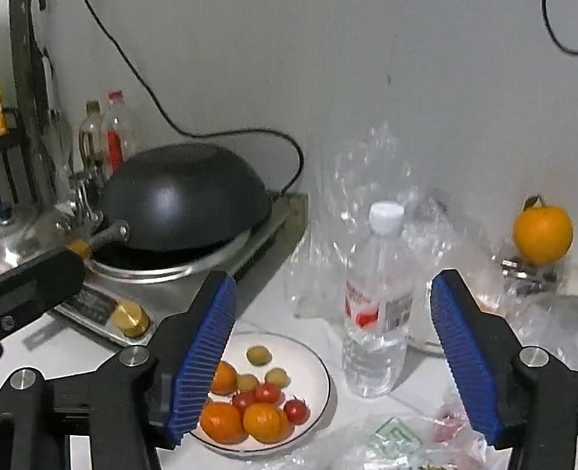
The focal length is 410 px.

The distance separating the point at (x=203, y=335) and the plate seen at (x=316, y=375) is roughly 15.1 in.
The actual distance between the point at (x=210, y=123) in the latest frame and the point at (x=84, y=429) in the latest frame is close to 31.2 in.
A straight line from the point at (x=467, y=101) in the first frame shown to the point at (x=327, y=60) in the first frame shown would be 9.7 in long.
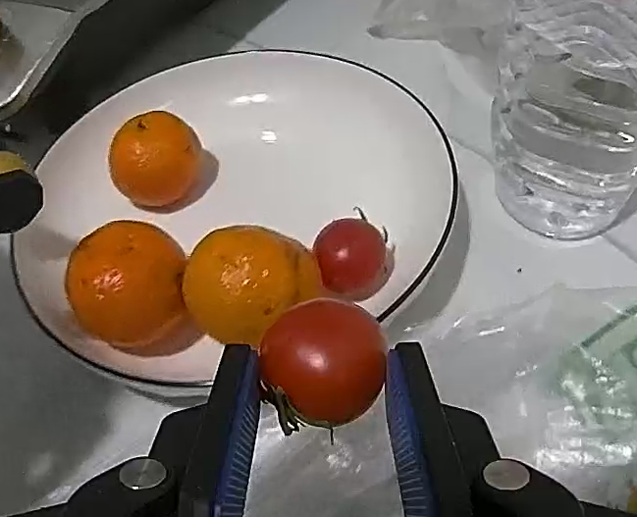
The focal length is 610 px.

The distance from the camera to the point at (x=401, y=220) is 8.9 in.
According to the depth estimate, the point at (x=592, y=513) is 2.9 in from the camera.
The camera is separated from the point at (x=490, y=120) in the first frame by 22.2 in.
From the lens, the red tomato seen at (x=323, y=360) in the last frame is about 4.7 in away.
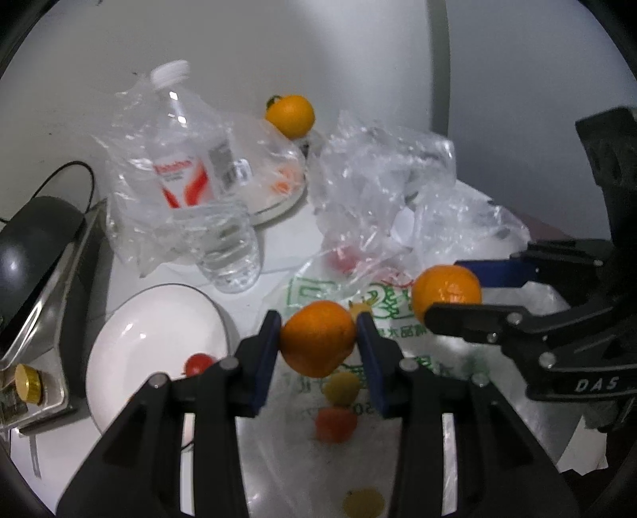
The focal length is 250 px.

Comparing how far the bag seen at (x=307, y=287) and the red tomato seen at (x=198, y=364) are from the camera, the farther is the bag.
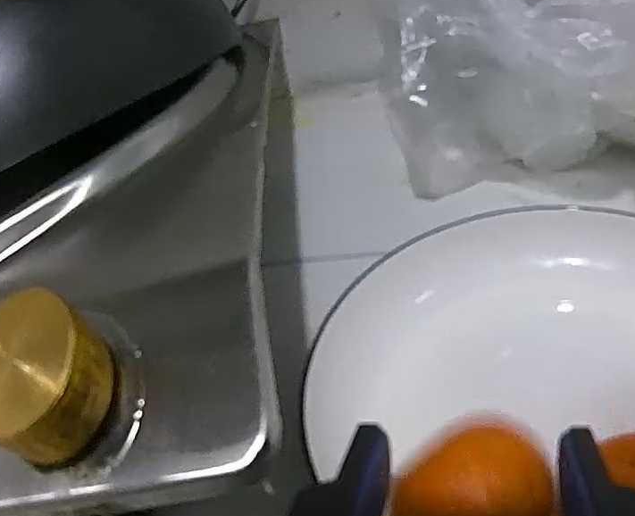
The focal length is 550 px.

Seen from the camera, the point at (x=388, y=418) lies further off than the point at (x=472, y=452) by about 2.8 in.
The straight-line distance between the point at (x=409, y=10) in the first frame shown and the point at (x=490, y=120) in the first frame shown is 8.6 in.
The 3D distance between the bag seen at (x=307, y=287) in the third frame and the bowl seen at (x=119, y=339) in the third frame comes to 8.5 in.
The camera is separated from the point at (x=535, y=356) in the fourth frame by 7.4 in.
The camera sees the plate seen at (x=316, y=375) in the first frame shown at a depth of 17.5 in.
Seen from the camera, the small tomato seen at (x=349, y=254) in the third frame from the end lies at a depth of 8.1 in.
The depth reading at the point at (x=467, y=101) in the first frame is 22.3 in.
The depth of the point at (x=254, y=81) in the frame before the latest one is 16.1 in.
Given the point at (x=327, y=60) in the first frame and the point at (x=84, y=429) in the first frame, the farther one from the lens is the point at (x=327, y=60) in the first frame.
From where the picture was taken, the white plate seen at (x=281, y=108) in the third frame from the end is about 11.0 in away.
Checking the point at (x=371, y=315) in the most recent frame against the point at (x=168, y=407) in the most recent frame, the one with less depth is the point at (x=168, y=407) in the most recent frame.
